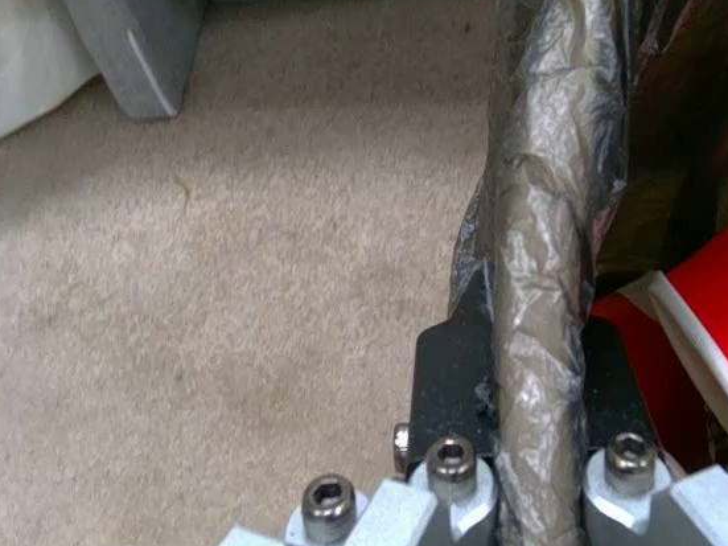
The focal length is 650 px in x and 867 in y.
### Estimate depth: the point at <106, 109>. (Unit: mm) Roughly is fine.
Estimated at 714 mm.

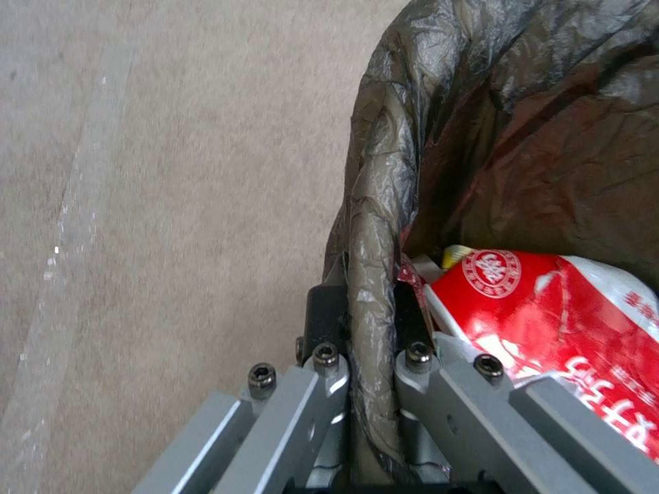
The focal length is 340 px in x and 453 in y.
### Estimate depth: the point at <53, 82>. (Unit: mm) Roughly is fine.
Estimated at 462 mm.

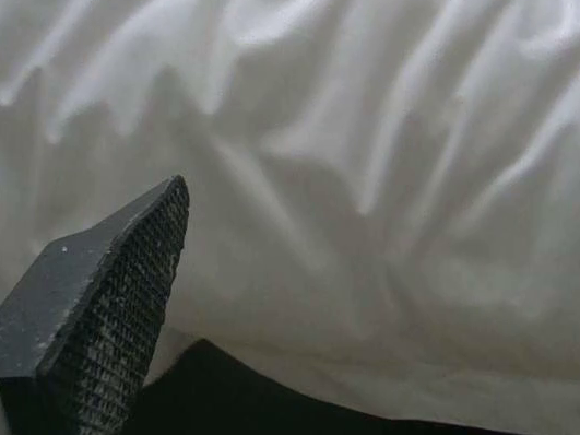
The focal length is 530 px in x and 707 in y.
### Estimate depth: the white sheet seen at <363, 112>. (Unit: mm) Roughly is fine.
Estimated at 357 mm.

